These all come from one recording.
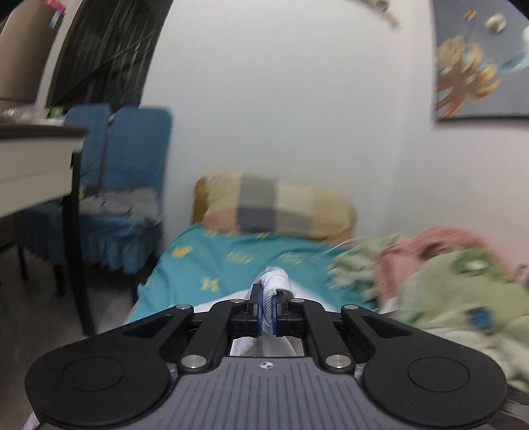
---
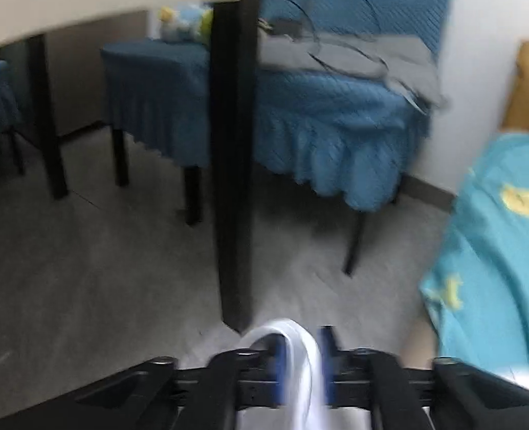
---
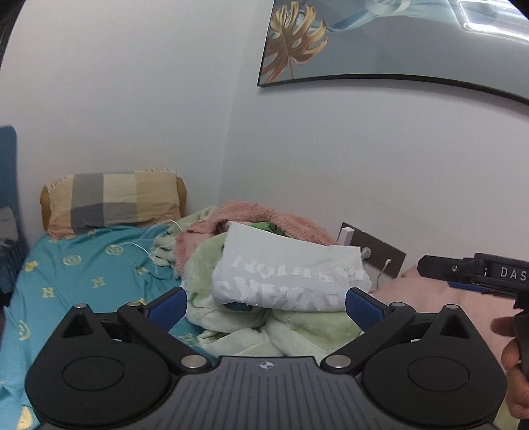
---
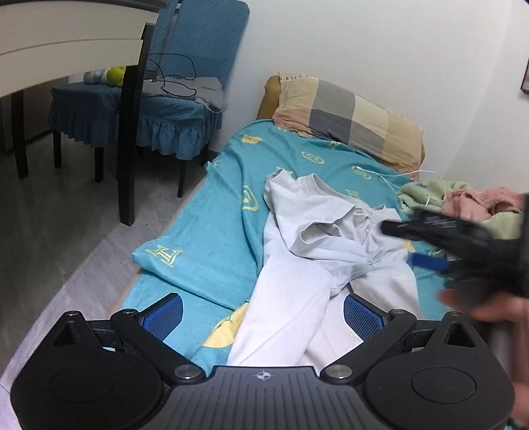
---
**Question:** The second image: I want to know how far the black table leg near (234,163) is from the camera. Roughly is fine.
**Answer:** 0.51 m

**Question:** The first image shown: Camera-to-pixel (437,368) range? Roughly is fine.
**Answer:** 0.05 m

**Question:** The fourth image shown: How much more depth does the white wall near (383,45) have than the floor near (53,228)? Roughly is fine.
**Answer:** 0.25 m

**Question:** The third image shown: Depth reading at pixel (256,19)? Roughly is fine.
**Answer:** 1.12 m

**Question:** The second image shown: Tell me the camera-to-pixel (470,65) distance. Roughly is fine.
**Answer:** 0.82 m

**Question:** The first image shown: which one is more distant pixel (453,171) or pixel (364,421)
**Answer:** pixel (453,171)

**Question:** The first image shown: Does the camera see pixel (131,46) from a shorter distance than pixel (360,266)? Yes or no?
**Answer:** no

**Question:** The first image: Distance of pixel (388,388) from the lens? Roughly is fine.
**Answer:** 0.05 m

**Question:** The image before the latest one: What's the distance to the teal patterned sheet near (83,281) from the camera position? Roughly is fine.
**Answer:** 0.61 m

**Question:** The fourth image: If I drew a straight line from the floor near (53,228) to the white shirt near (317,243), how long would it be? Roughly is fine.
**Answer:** 0.92 m

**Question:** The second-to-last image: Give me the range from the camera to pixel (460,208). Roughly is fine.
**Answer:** 0.48 m

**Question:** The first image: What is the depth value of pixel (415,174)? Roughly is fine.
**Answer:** 1.16 m

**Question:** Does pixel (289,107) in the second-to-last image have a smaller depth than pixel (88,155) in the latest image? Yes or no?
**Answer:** yes

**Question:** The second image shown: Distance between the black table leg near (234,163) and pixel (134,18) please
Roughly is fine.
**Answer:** 1.06 m

